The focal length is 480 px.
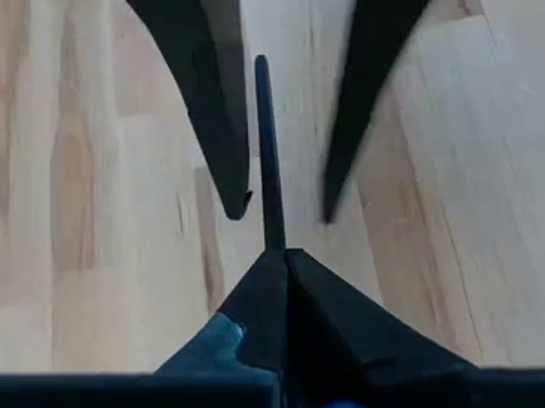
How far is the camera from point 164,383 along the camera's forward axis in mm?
35

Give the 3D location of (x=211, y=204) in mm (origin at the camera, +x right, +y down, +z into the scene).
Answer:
(-34, 0, 263)

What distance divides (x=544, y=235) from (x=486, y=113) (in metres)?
0.066

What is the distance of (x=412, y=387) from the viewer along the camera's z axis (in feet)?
0.151

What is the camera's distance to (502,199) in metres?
0.241

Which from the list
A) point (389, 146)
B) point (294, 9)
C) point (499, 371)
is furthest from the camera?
point (294, 9)

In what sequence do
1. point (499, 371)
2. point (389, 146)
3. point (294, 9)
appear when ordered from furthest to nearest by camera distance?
1. point (294, 9)
2. point (389, 146)
3. point (499, 371)

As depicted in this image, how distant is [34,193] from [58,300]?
0.068m

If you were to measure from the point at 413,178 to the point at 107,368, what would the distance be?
7.35 inches

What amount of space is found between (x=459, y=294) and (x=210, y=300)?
121mm

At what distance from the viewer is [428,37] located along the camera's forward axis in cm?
26.8

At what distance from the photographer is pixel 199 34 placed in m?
0.117

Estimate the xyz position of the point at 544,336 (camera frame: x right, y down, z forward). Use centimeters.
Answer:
(12.0, 5.9, 22.4)

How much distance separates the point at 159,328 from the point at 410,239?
136 millimetres

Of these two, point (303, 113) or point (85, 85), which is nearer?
point (303, 113)

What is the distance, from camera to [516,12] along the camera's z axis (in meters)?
0.264

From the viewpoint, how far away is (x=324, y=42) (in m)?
0.277

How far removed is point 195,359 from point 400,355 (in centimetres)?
2.6

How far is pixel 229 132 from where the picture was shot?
12.9 centimetres

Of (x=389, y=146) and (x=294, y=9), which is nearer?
(x=389, y=146)

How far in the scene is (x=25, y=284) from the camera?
26.8 centimetres

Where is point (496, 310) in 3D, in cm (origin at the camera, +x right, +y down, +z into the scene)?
(10.2, 4.9, 22.9)

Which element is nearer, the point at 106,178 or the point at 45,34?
the point at 106,178
